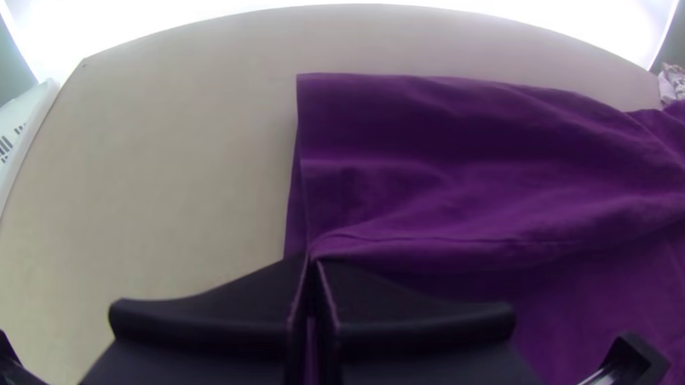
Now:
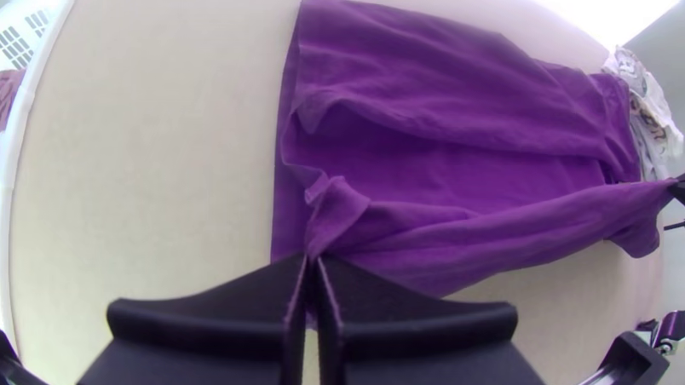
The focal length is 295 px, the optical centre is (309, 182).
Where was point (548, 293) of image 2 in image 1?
out of view
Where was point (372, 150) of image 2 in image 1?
hidden
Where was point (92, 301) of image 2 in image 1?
out of view
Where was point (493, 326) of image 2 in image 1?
on the gripper
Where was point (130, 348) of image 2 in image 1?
on the gripper
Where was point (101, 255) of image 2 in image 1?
out of view
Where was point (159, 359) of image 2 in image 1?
on the gripper
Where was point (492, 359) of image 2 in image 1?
on the gripper
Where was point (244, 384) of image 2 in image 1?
on the gripper
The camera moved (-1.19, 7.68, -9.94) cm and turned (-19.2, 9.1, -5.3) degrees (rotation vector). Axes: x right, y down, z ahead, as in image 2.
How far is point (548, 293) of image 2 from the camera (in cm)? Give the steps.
Same point in image 1: out of view, so can't triangulate
Depth ≈ 21.7 cm
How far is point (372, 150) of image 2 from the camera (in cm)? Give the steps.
Same point in image 1: hidden, so can't triangulate
Depth ≈ 22.0 cm
